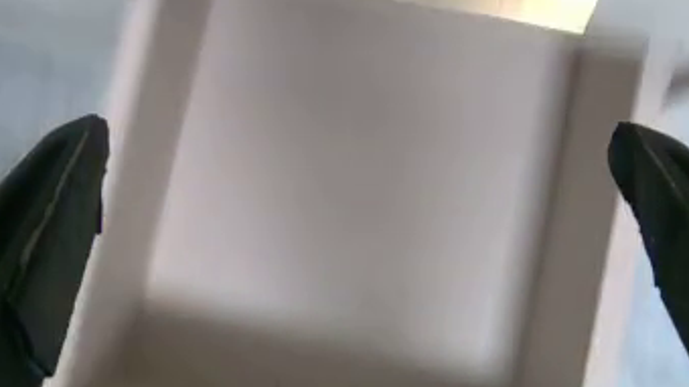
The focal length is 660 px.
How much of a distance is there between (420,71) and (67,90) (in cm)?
57.2

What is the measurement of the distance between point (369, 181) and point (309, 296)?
0.353ft

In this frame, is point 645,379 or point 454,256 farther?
point 645,379

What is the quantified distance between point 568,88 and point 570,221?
4.60 inches

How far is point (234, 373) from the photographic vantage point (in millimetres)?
554

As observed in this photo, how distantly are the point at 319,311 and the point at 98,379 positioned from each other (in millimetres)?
177

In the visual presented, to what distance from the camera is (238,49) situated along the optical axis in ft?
1.737

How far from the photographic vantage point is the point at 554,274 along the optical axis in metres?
0.506

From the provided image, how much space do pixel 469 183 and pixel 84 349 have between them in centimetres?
31.4

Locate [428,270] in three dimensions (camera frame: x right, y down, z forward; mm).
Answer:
(67, 62, 544)

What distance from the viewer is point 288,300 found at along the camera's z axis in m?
0.549

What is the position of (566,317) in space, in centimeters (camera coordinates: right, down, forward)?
(15.2, 8.4, 46.5)

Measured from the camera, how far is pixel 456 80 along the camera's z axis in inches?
21.18

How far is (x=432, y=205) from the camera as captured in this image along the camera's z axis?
0.543 meters

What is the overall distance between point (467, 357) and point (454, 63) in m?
0.239

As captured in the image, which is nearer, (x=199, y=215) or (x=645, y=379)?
(x=199, y=215)

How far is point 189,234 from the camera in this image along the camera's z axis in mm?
550

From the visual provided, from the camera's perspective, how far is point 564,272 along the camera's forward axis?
48.6cm

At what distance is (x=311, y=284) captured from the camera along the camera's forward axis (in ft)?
1.800

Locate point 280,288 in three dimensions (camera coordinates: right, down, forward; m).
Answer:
(-0.054, 0.078, 0.549)
